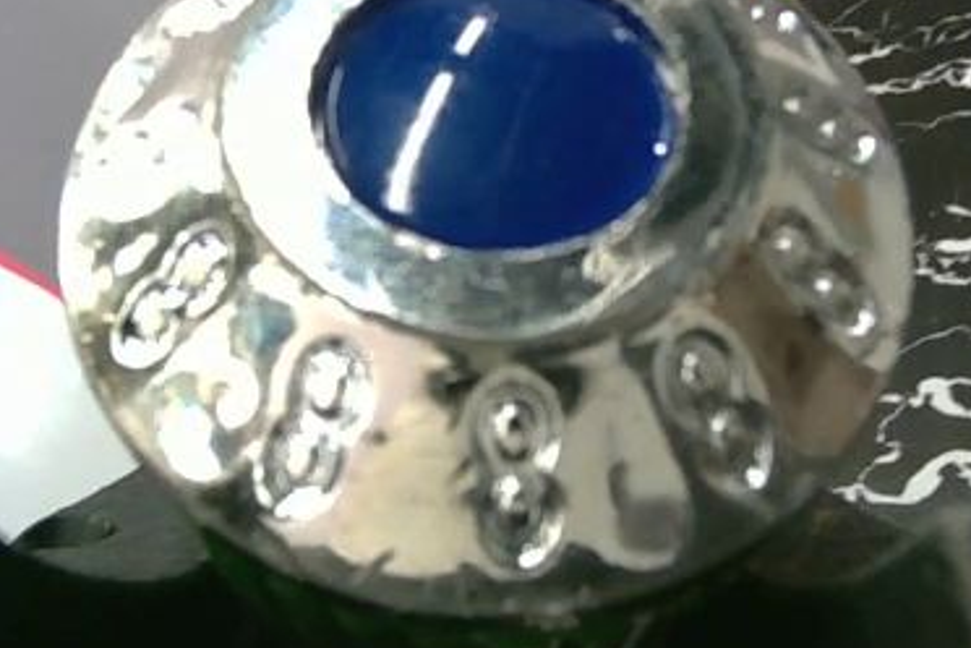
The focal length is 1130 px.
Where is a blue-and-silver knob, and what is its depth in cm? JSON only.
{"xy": [484, 244], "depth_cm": 4.1}
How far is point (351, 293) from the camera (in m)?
0.040
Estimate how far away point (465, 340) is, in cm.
3.9
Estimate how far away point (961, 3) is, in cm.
68.6
